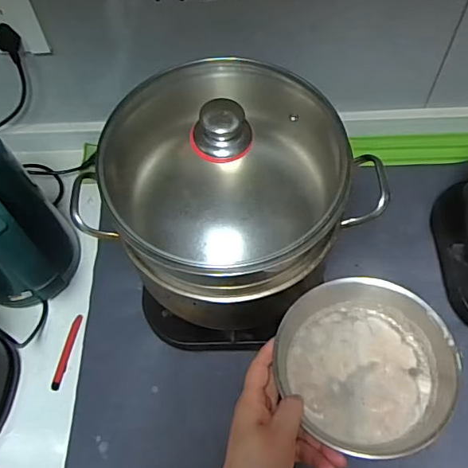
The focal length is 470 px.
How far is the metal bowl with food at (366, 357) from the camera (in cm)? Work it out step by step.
Endpoints: (271, 368), (462, 368)
True size: about 18.5 cm
Size in the image = 462 - 271 = 191 px
Depth = focal length * true size / size in the image = 470 * 18.5 / 191 = 45.5 cm
